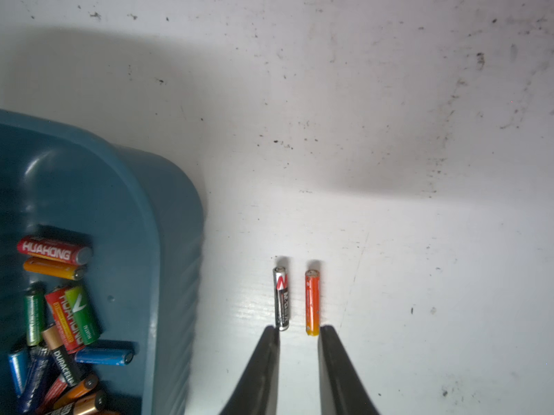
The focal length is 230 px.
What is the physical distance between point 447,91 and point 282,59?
10.2 cm

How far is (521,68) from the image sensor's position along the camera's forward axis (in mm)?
125

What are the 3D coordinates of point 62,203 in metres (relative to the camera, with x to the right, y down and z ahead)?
(-0.160, -0.003, 0.186)

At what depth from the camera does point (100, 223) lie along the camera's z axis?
18.4cm

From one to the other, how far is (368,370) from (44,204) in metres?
0.270

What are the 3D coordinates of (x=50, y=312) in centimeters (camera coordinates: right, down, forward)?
(-18.3, 7.9, 20.4)

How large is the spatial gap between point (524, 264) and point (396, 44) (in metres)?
0.155

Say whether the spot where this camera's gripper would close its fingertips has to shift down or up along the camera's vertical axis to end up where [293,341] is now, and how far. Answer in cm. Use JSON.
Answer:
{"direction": "down", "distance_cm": 4.4}

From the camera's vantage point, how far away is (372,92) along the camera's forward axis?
140 mm

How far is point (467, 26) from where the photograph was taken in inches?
4.98

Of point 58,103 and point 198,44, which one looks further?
point 58,103

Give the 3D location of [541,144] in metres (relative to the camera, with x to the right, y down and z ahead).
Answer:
(0.159, -0.036, 0.129)

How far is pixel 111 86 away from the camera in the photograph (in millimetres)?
166

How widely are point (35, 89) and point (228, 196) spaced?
15.3 centimetres

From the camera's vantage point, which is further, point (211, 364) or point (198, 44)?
point (211, 364)

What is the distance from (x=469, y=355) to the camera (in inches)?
6.14

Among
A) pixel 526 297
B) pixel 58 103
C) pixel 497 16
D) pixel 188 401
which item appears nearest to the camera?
pixel 497 16

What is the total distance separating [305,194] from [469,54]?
12.3cm

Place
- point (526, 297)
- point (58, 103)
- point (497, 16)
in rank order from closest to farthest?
point (497, 16) < point (526, 297) < point (58, 103)

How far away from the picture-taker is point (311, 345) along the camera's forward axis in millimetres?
174

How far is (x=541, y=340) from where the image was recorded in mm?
146

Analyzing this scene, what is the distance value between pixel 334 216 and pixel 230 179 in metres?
0.075

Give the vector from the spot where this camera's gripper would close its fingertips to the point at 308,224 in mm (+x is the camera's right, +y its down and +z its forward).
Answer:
(15, -40, 64)

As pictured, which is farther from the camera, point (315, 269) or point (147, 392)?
point (315, 269)

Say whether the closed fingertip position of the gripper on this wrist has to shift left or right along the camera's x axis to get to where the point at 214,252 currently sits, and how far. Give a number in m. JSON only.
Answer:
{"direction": "left", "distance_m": 0.052}

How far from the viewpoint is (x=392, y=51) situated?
13.5 cm

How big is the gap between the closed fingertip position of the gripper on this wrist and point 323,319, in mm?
82
